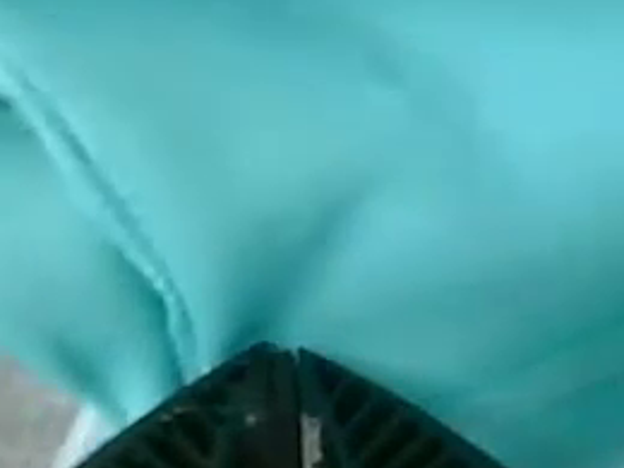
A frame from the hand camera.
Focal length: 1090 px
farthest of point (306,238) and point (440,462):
point (306,238)
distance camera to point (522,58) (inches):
5.5
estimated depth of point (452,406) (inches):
6.5
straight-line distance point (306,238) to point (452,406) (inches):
1.4
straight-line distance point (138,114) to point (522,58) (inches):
2.1
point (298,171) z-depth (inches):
6.0
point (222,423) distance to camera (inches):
4.6
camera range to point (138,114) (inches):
5.9
